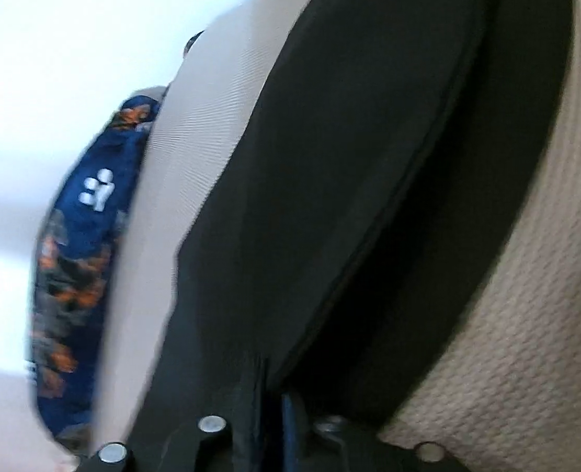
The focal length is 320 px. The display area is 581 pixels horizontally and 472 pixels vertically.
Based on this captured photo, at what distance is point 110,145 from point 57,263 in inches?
9.39

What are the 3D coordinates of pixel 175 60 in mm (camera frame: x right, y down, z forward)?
(-227, -372, 570)

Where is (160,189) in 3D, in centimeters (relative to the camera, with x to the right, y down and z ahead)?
(-15.6, -6.0, 36.7)

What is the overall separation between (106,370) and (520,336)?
0.624 m

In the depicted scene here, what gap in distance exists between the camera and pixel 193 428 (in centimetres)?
6.9

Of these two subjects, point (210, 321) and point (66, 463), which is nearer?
point (210, 321)

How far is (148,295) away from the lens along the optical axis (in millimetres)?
318

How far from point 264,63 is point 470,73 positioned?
17.7 cm

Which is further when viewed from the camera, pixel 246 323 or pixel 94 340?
pixel 94 340

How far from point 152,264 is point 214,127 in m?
0.161

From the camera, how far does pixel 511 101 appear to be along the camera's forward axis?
74mm

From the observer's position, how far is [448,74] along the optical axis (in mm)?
88

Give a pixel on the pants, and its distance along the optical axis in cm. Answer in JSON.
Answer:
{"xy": [354, 195], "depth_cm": 11.1}

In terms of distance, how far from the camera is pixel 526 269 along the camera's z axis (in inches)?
2.65

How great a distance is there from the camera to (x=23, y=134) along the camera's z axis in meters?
0.459

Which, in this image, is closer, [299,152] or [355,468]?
[355,468]

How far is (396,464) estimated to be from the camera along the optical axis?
0.192 feet

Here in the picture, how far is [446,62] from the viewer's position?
0.089 meters
